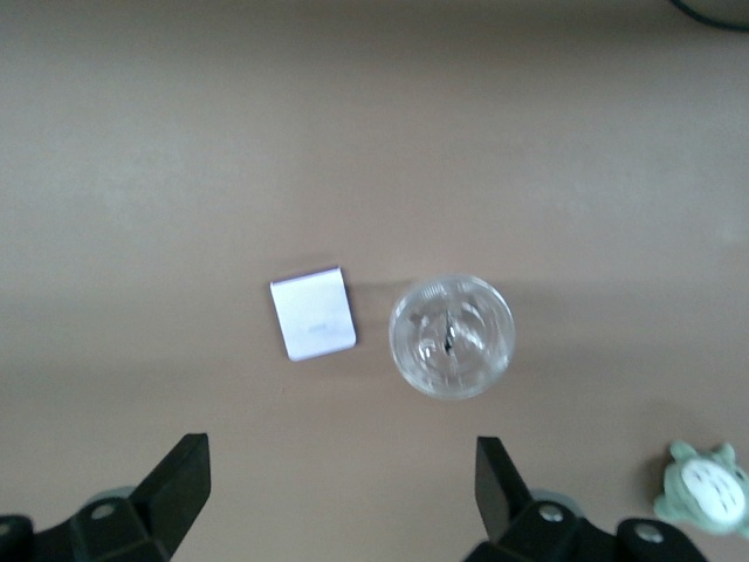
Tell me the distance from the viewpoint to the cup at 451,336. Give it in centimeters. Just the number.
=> 35.8
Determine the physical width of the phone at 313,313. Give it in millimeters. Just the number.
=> 79
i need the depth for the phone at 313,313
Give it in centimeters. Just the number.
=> 48.3
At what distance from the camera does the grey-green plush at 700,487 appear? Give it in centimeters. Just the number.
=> 48.4
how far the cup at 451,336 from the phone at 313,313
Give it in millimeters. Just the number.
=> 179
